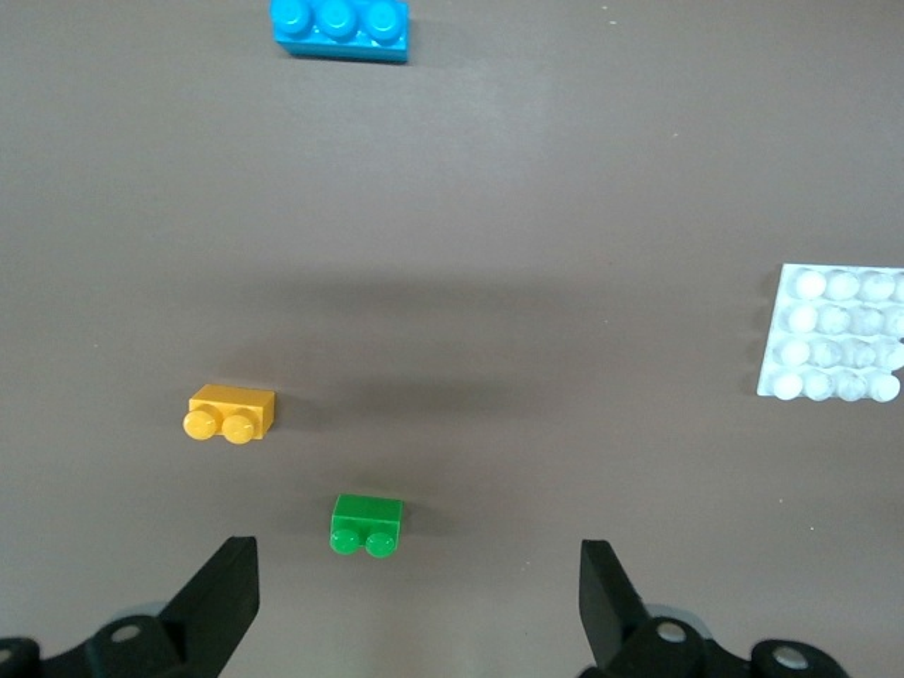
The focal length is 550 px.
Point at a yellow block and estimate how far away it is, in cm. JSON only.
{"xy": [236, 413], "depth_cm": 46.6}
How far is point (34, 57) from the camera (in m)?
0.42
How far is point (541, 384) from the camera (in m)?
0.52
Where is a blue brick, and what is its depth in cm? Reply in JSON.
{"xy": [334, 28], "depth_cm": 37.5}
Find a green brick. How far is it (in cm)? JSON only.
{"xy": [365, 521], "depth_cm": 50.4}
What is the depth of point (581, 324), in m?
0.50
